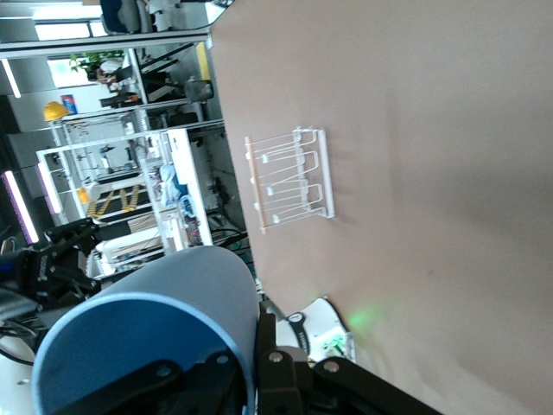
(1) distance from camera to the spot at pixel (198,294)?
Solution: That's 12.6 centimetres.
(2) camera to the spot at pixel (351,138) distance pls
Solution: 74.1 centimetres, roughly.
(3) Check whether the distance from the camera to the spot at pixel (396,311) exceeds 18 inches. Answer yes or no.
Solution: Yes.
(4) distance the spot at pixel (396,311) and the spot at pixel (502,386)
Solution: Best guess: 23.8 centimetres.
